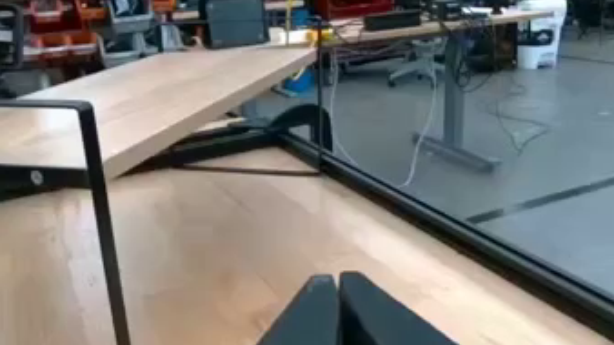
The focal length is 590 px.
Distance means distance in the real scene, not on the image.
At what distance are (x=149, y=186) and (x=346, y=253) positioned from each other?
304 millimetres

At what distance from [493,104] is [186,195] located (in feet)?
12.508

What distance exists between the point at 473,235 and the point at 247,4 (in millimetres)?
2030

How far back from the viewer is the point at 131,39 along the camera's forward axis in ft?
7.169

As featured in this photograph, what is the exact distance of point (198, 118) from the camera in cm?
40.0

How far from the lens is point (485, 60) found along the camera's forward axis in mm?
4528

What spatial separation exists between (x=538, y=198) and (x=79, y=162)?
104.08 inches

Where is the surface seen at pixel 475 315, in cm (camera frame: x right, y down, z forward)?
(11.5, 9.9, 41.0)

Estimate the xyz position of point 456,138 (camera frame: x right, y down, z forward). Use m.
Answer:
(0.800, -0.179, 3.233)

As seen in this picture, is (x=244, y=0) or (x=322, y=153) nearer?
(x=322, y=153)

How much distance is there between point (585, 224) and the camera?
95.60 inches

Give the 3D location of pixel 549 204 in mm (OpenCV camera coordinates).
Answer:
(1051, 141, 2617)

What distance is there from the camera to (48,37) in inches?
82.81

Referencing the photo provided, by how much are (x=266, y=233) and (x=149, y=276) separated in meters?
0.121

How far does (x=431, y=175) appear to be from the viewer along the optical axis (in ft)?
9.941

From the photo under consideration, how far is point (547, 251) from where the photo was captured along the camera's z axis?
223.3cm

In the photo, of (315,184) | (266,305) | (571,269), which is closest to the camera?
(266,305)

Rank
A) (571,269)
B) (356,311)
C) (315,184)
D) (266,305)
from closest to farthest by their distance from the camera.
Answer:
(356,311)
(266,305)
(315,184)
(571,269)

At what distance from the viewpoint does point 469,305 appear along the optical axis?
1.379ft

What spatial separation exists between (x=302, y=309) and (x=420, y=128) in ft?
12.530

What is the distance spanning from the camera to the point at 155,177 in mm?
735

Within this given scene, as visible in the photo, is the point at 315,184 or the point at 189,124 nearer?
the point at 189,124

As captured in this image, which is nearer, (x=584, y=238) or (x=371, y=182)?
(x=371, y=182)
